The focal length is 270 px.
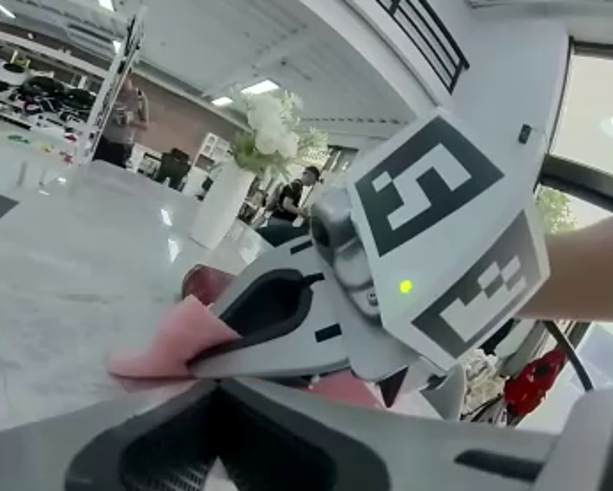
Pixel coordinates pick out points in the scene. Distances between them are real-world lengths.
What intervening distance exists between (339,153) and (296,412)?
475.1 cm

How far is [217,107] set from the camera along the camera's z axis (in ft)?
14.581

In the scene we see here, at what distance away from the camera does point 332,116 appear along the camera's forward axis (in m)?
4.532

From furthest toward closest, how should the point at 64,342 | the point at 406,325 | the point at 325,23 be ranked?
the point at 325,23, the point at 64,342, the point at 406,325

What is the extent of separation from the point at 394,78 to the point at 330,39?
0.726 m

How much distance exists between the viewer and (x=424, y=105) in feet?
9.217

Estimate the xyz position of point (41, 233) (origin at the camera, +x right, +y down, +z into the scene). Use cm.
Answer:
(-29.5, -1.6, 20.5)

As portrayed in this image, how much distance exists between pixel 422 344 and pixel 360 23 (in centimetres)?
284.7

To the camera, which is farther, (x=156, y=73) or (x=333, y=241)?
(x=156, y=73)

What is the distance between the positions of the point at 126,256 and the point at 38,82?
2.241 metres

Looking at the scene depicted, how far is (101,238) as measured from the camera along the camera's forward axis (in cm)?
28.6

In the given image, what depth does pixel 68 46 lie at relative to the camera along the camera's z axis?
10.713ft

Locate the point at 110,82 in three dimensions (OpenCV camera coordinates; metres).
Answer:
(-1.240, -1.163, 1.325)

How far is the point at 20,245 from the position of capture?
0.543 ft

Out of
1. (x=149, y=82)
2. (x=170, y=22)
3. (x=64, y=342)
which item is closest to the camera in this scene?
(x=64, y=342)

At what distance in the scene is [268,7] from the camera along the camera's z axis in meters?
2.297

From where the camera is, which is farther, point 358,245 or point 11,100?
point 11,100

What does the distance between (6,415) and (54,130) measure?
3085mm

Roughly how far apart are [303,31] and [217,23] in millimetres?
1312

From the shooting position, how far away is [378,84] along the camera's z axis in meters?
2.564

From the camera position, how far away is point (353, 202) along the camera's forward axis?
0.442 ft

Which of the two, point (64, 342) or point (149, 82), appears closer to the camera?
point (64, 342)

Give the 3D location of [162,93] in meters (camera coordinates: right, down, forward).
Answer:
(-2.434, -2.864, 3.998)
